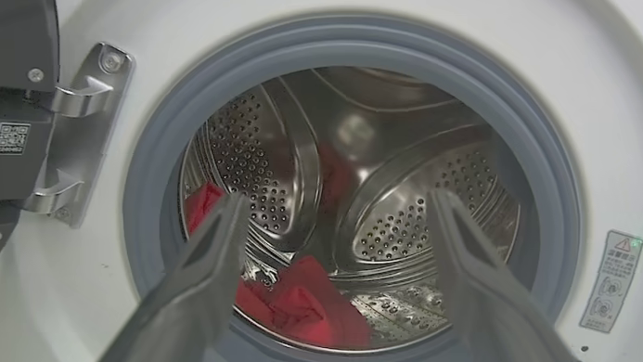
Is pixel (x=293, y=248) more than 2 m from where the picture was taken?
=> no
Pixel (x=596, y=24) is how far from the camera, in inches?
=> 10.4
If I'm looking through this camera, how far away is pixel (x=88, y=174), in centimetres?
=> 33.9
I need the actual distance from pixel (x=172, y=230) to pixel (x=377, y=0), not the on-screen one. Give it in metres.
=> 0.259
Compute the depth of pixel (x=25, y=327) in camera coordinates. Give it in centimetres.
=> 37.3
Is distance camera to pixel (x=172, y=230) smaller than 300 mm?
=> no
